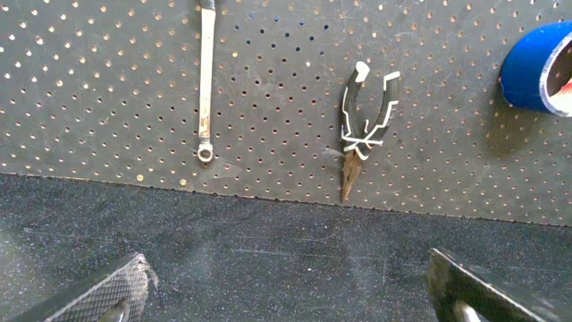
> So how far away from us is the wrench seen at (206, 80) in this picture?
31.4 cm
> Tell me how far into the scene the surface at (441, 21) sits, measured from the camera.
29.9 cm
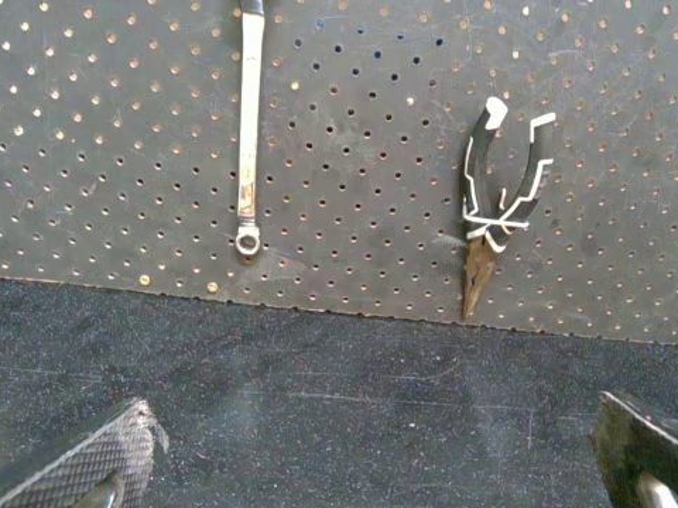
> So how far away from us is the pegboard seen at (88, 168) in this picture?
33.3 cm
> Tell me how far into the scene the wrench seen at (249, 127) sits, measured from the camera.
31.8 cm
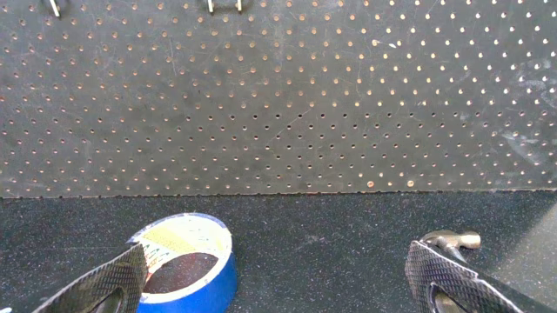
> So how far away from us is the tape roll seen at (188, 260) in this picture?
27.9 cm
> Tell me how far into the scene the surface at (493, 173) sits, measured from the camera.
35.2 cm
